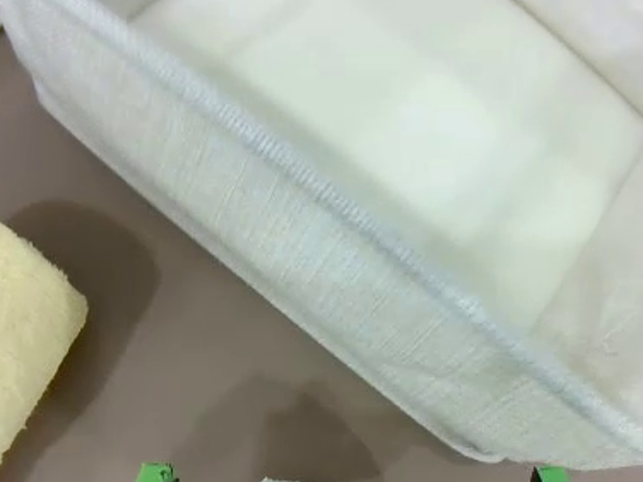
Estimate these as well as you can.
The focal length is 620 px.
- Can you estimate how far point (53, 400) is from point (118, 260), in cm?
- approx 6.3 cm
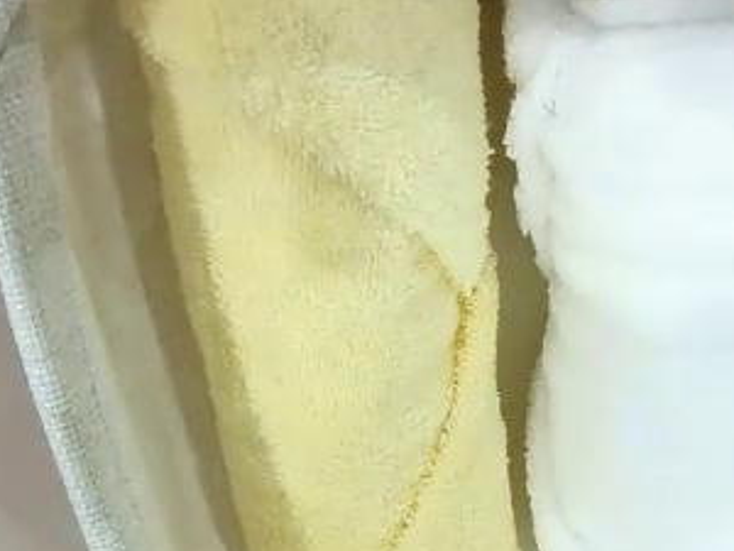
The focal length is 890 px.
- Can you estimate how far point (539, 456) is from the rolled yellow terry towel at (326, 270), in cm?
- approx 9.1 cm
